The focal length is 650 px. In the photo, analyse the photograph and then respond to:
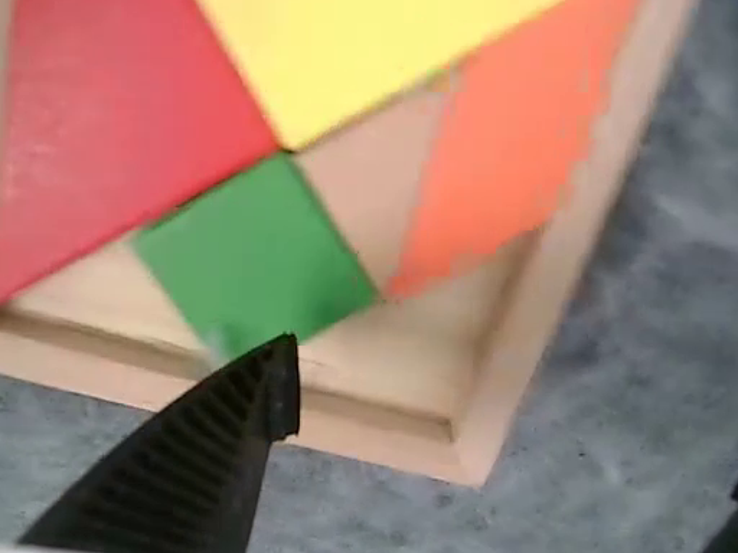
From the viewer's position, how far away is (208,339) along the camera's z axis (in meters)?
0.140

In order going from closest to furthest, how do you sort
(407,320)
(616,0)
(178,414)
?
(178,414) → (616,0) → (407,320)

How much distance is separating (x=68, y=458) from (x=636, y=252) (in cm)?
14.0

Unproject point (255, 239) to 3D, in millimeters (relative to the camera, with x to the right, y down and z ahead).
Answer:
(-23, -7, 132)

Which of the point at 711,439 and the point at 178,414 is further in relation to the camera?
the point at 711,439

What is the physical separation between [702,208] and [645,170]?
16mm

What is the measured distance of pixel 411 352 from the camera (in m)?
0.150

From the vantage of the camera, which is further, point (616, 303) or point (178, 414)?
point (616, 303)

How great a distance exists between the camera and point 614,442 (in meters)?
0.166

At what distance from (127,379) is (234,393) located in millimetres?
46

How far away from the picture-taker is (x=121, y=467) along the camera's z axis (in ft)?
0.290

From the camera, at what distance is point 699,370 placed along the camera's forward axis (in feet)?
0.527

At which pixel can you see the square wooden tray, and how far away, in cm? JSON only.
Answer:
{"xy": [513, 369], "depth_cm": 14.7}

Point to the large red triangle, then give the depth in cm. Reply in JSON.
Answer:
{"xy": [104, 108], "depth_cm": 12.2}

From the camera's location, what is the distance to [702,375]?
0.529 ft

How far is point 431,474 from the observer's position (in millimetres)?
156

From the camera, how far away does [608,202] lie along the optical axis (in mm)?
143

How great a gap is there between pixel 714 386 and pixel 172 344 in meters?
0.127

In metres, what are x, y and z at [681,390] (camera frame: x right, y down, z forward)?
(0.074, 0.027, 0.162)
